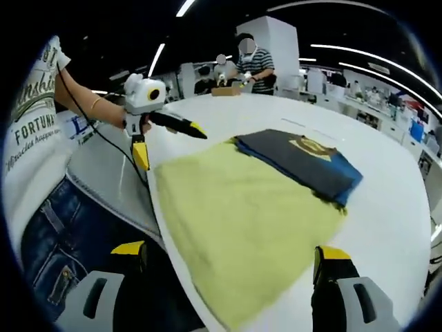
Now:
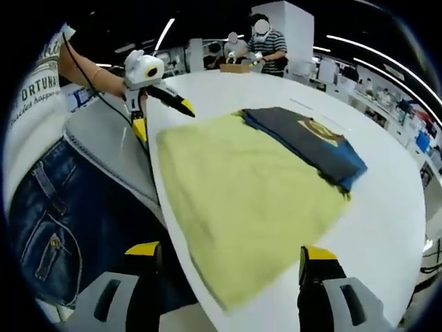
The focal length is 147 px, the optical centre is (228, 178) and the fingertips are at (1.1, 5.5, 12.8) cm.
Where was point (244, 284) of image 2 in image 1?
[245, 307]
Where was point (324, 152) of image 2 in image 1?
[318, 169]
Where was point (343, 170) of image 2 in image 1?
[338, 185]
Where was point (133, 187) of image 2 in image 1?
[136, 222]
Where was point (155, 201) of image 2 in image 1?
[156, 234]
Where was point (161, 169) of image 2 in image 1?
[161, 202]
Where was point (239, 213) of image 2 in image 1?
[236, 242]
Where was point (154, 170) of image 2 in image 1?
[154, 204]
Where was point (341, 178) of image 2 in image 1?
[336, 194]
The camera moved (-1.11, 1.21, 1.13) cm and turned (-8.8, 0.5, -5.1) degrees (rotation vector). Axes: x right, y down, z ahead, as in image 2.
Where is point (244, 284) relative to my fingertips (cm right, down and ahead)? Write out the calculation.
In image 1: (245, 307)
Lens distortion: too large to triangulate
Estimated depth ≈ 12.0 cm
Right of the camera ≈ 1.6 cm
Down from the camera ≈ 10.7 cm
Offset = (right, down, depth) - fingertips = (1.6, 10.7, 12.0) - (1.1, 5.5, 12.8) = (0.5, 5.2, -0.8) cm
Would closing now pinch that exact spot? no
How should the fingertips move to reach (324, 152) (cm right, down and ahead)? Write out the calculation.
In image 1: (318, 169)
Lens distortion: too large to triangulate
Estimated depth ≈ 25.7 cm
Right of the camera ≈ 20.2 cm
Down from the camera ≈ -5.5 cm
Offset = (right, down, depth) - fingertips = (20.2, -5.5, 25.7) - (1.1, 5.5, 12.8) = (19.1, -11.0, 12.9) cm
Would closing now pinch that exact spot? no
